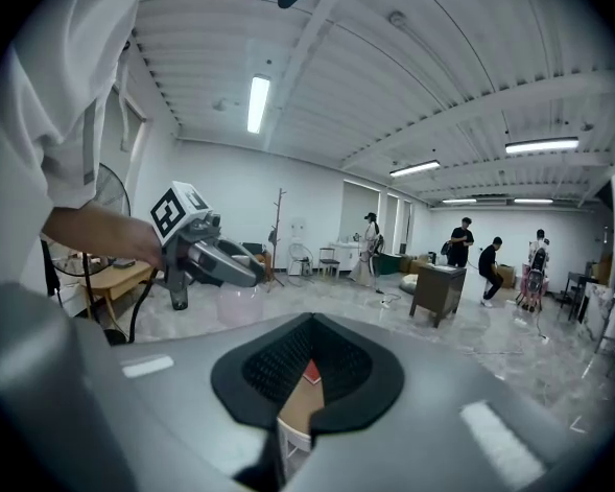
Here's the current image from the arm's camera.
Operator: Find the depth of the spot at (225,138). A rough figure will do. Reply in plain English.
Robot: The estimated depth of the spot at (225,138) from the camera is 270 cm.
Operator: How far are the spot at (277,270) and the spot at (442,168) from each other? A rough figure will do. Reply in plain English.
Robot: The real-world distance between the spot at (277,270) and the spot at (442,168) is approximately 476 cm.
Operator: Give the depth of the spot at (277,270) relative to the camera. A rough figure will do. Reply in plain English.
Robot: From the viewpoint of this photo, the spot at (277,270) is 371 cm away.
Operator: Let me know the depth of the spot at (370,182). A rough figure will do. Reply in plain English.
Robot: The spot at (370,182) is at a depth of 434 cm.
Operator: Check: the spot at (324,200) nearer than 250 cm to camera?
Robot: No
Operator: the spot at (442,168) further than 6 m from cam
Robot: No
